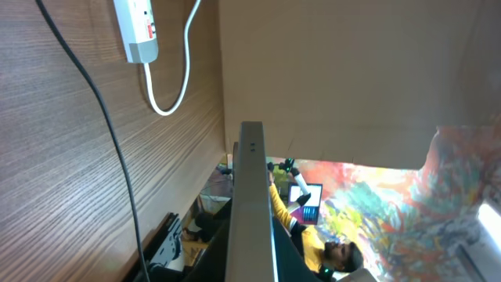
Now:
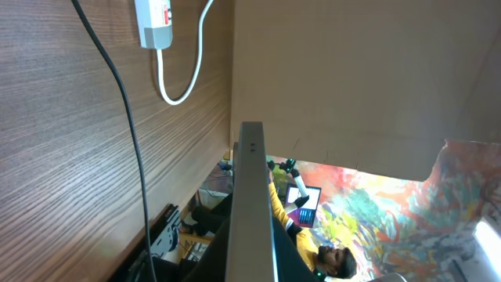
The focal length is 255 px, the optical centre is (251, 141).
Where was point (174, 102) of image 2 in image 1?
[165, 112]
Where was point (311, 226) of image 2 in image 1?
[315, 223]
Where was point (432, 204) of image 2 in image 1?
[433, 191]
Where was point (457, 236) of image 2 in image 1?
[461, 220]
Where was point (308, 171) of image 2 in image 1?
[307, 168]
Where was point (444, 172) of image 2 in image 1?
[442, 159]
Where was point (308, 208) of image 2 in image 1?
[311, 206]
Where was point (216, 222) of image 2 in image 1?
[220, 227]
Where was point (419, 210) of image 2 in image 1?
[421, 198]
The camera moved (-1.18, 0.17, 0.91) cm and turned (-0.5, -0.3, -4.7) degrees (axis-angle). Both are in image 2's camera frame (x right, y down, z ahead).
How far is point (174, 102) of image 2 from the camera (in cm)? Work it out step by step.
Match in image 1: (165, 112)
Lens distortion: small
Without the rotation = (165, 112) rotated by (0.5, 0.3, 4.7) degrees = (169, 103)
Disparity in x = 169 - 174 = -5 px, too small to triangulate
Depth ≈ 48.8 cm
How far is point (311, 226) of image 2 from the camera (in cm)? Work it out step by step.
Match in image 1: (315, 223)
Lens distortion: small
Without the rotation = (315, 223) rotated by (0.5, 0.3, 4.7) degrees = (309, 226)
Disparity in x = 309 - 311 = -2 px, too small to triangulate
Depth ≈ 279.7 cm
